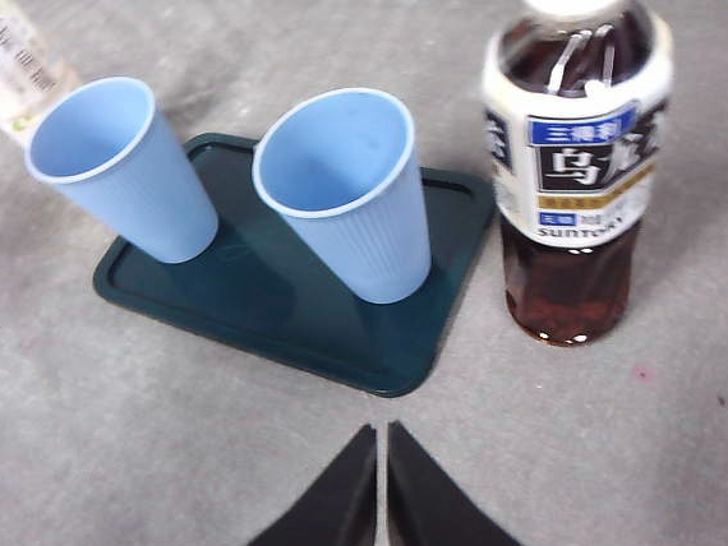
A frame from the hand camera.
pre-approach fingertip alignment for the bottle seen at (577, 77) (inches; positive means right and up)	2.4, 2.9
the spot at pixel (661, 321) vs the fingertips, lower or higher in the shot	higher
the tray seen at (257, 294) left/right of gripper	left
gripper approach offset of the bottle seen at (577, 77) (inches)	3.5
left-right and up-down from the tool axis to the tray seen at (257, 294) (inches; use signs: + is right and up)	-3.3, -2.5
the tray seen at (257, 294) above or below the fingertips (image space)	above
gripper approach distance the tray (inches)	10.3
